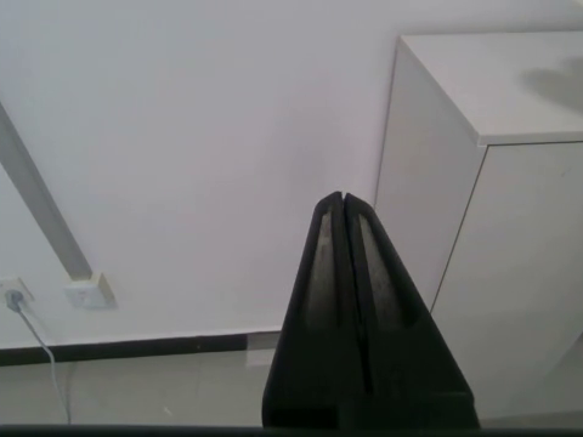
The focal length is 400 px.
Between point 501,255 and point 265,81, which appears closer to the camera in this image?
point 501,255

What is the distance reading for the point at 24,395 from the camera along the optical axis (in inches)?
39.59

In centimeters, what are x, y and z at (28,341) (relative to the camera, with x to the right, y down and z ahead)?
(-64.4, 30.3, 100.1)

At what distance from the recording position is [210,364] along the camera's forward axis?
103.4cm

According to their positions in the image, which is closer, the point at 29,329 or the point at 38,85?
the point at 38,85

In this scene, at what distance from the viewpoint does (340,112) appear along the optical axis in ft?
2.057

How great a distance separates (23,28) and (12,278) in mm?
536

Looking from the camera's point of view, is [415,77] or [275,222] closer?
[415,77]

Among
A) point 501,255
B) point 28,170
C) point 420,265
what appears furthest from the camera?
point 28,170

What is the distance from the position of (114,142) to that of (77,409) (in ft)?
2.324

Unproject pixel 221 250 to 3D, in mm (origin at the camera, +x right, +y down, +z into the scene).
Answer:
(-142, 66, 822)

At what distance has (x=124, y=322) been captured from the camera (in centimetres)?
96.8

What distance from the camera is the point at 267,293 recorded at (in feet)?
3.024

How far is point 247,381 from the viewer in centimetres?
100.2

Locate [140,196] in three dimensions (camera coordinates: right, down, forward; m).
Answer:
(-0.267, -0.040, 0.721)

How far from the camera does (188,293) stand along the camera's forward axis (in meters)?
0.907

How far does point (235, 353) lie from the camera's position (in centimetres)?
105.3

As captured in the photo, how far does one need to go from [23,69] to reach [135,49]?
0.161 m

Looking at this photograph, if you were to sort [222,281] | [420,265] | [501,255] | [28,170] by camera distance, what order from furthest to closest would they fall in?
[222,281]
[28,170]
[420,265]
[501,255]

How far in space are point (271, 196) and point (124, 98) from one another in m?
0.281

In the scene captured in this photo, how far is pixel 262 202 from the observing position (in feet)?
2.433

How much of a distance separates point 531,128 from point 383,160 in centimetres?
34.5

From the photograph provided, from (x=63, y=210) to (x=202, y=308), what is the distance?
36.9 centimetres
